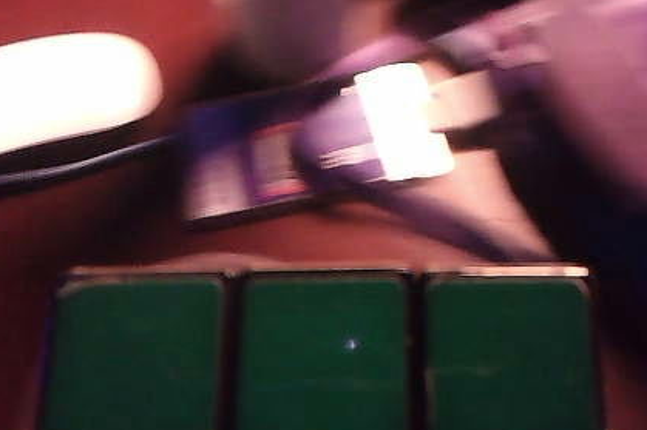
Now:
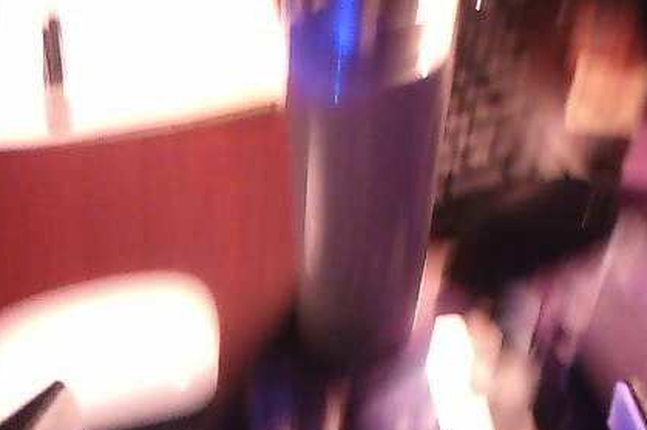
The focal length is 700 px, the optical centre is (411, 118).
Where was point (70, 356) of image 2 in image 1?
out of view
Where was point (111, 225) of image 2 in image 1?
out of view
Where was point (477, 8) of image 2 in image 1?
out of view
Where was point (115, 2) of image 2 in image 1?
out of view
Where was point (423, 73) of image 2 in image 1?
out of view
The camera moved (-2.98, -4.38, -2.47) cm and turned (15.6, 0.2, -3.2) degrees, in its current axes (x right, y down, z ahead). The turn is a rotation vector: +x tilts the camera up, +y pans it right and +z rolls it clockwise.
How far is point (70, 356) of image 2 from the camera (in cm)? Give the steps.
Match in image 1: out of view, so can't triangulate
Depth by eye: about 32.8 cm
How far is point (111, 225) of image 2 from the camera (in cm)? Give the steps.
Match in image 1: out of view, so can't triangulate
Depth by eye: about 41.2 cm
